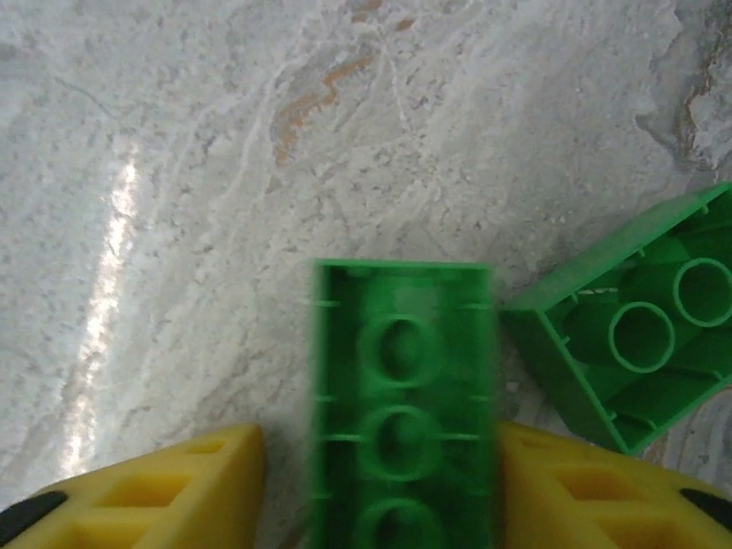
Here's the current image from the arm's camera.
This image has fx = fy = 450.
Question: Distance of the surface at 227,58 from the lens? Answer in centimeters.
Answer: 10.1

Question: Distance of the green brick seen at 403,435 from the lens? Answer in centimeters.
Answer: 7.8

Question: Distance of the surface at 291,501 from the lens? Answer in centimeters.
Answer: 9.5

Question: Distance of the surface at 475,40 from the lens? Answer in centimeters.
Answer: 10.8

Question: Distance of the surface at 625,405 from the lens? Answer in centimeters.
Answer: 9.1

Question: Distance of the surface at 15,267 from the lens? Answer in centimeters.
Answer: 9.3

